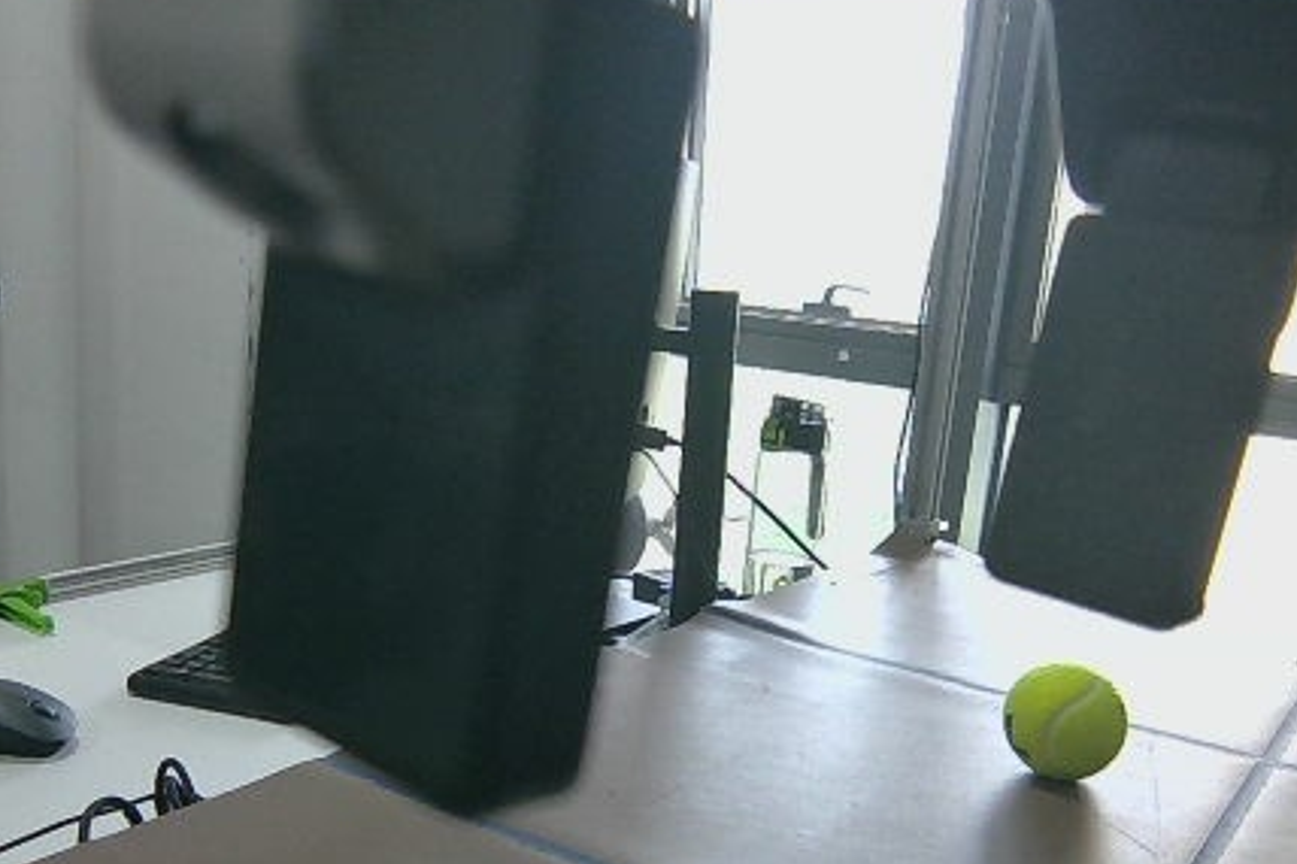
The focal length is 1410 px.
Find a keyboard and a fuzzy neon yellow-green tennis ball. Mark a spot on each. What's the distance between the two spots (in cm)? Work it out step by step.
Keyboard: at (192, 677), depth: about 109.0 cm
Fuzzy neon yellow-green tennis ball: at (1062, 707), depth: about 77.6 cm
Offset across the image: about 57.6 cm
Depth offset = 109.0 - 77.6 = 31.4 cm
Total distance = sqrt(offset across the image^2 + depth offset^2) = sqrt(57.6^2 + 31.4^2) = 65.6 cm
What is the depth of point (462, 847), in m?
0.650
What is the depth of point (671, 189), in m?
0.090
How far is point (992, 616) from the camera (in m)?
1.150
